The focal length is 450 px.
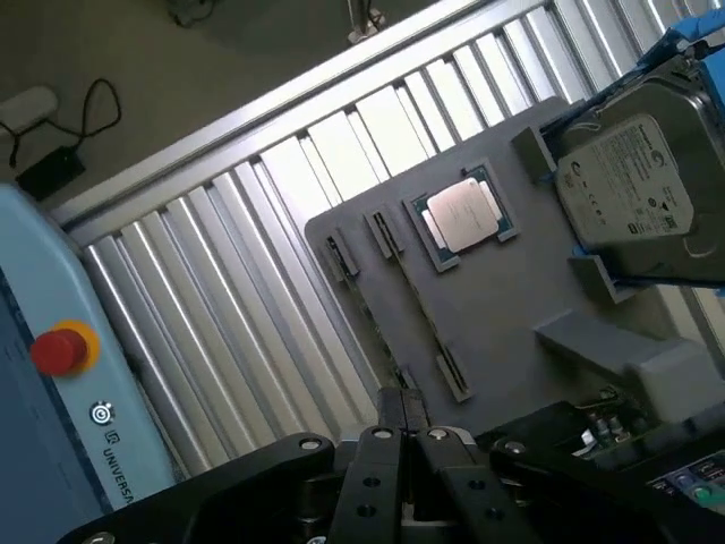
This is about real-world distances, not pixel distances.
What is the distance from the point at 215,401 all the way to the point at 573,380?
0.880ft

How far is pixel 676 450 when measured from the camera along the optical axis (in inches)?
12.28

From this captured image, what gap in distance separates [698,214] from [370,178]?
0.660ft

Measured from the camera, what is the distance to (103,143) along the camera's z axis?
3.999 ft

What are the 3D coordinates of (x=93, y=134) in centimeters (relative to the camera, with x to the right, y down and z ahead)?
(-74.0, -39.5, 121.9)

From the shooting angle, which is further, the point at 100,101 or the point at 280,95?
the point at 100,101

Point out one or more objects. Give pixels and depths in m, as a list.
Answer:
- grey moulded fixture tray [510,295]: 0.321 m
- slatted aluminium counter [228,285]: 0.341 m

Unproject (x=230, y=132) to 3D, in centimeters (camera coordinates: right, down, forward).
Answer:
(-9.8, -10.9, 33.3)

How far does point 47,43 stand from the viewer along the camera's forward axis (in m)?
1.22

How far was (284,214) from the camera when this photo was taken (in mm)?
336

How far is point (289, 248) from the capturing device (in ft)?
1.10

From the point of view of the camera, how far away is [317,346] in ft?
1.11

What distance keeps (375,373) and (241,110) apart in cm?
22.0

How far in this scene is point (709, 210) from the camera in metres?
0.19

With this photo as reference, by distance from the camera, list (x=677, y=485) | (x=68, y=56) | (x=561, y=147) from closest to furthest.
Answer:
(x=561, y=147)
(x=677, y=485)
(x=68, y=56)

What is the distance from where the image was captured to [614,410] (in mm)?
263

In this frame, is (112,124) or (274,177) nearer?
(274,177)

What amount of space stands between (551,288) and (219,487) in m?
0.29
